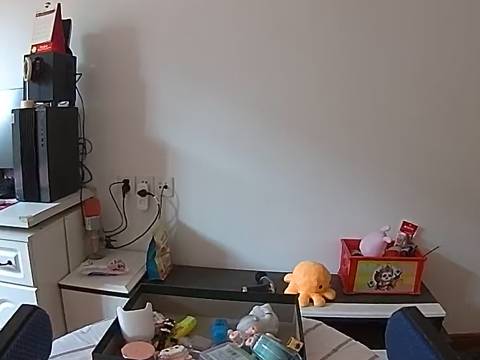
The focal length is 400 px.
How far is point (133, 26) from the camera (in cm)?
162.0
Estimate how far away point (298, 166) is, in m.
1.627
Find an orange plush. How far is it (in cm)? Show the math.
Pixel: (308, 279)
Edge pixels: (293, 267), (327, 302)
Size in the image = sqrt((327 - 293)^2 + (302 - 267)^2) = 49 px
Physical size ≈ 18.1 cm
Distance = focal length * physical size / size in the image = 400 * 18.1 / 49 = 147.8 cm
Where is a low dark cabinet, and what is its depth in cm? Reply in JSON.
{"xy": [354, 304], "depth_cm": 139.4}
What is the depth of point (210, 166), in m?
1.676
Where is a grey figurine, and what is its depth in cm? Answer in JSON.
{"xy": [260, 320], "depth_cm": 60.6}
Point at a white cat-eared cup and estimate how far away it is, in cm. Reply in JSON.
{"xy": [136, 321], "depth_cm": 55.4}
